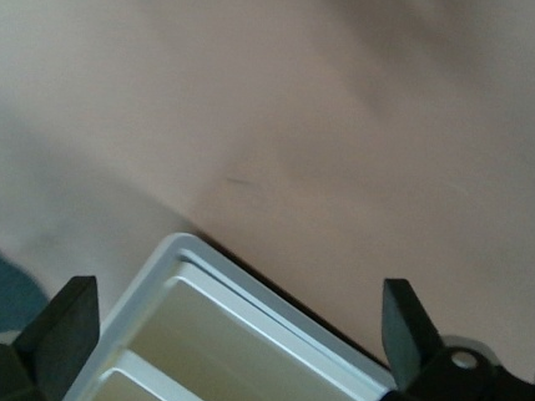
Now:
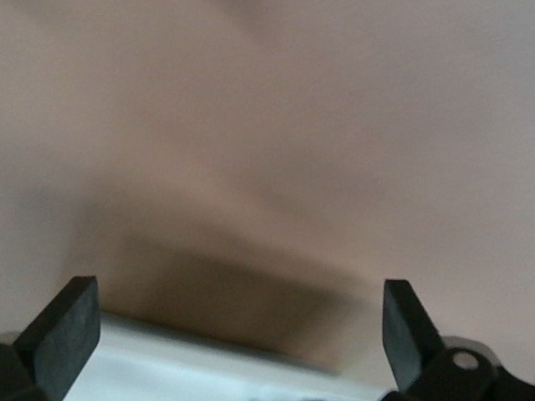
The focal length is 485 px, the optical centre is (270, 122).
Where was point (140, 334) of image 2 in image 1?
[272, 297]
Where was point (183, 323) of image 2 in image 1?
[329, 305]
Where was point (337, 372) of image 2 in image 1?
out of view
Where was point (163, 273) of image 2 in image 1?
[335, 235]
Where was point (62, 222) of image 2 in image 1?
[233, 123]
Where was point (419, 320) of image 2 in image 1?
on the gripper
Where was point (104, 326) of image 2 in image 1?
[233, 272]
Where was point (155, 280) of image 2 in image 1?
[319, 240]
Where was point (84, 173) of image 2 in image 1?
[290, 56]
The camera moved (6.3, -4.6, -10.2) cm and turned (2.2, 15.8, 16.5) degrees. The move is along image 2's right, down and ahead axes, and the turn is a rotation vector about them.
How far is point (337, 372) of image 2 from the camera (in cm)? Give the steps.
Same point in image 1: out of view, so can't triangulate
Estimated depth ~ 46.7 cm
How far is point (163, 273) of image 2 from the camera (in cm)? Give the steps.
Same point in image 1: (335, 235)
Lens distortion: small
Corrected for the turn = (335, 235) rotated by (-2.2, -15.8, -16.5) degrees = (235, 250)
Shift in x = 235 - 163 = 72 px
Pixels from centre = 235 - 270 = -35 px
Depth = (focal length * move right - pixels from centre * move ahead) / shift = (485 * 6.3 - (-35) * (-10.2)) / 72 = (3055.5 - 357) / 72 = 2698.5 / 72 = 37.5 cm
